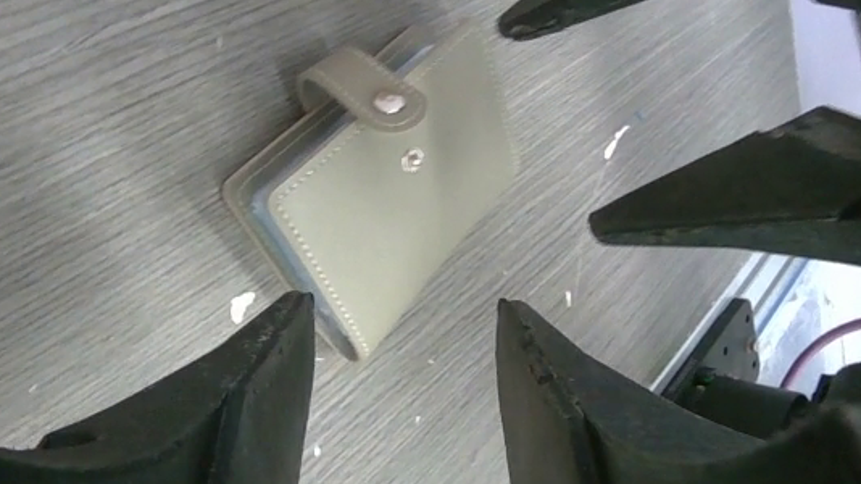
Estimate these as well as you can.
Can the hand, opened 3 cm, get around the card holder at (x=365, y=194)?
no
